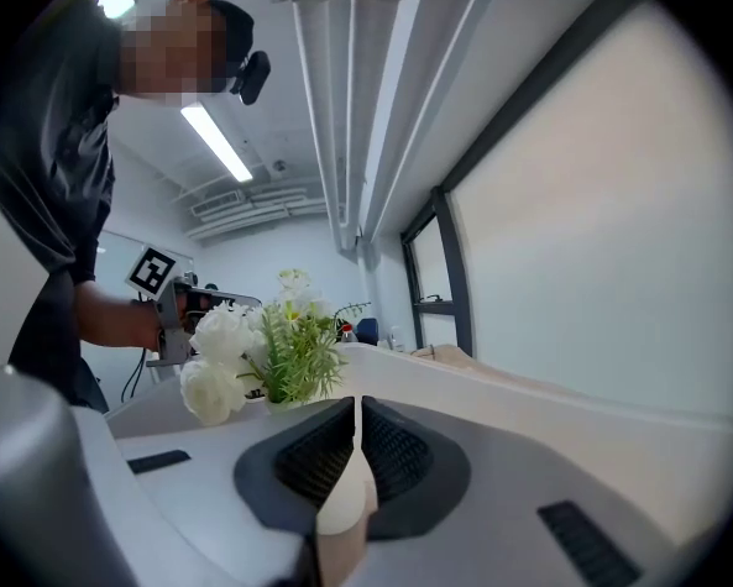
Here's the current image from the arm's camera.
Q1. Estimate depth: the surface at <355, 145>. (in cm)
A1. 96.6

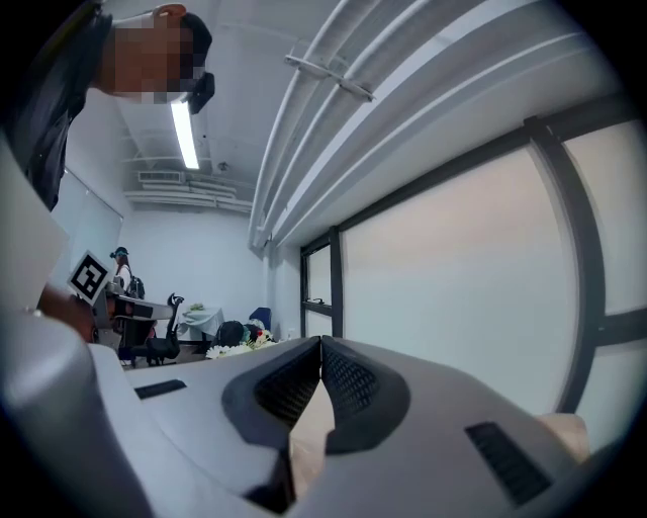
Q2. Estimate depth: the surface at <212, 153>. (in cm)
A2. 176.8

